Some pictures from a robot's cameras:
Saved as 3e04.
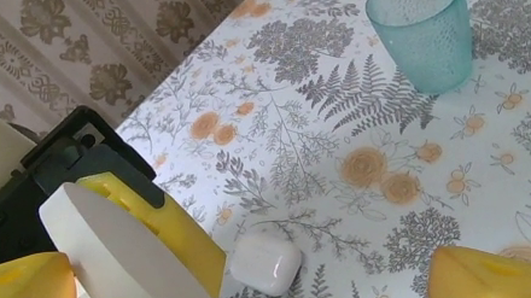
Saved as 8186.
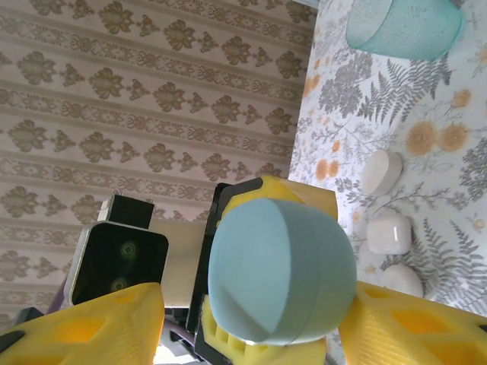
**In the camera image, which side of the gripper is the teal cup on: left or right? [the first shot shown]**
right

